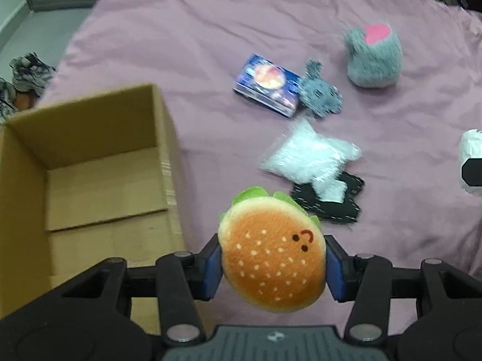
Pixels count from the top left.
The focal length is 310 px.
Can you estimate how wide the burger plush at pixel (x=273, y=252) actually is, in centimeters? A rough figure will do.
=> 4
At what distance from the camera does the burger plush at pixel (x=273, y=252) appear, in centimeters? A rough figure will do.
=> 12
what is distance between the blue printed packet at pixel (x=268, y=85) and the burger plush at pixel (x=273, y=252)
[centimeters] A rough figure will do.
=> 25
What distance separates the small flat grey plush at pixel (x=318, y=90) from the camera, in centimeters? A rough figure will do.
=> 34
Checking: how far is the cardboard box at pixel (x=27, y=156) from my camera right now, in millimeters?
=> 230
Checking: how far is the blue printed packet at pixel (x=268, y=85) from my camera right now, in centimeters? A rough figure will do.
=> 34
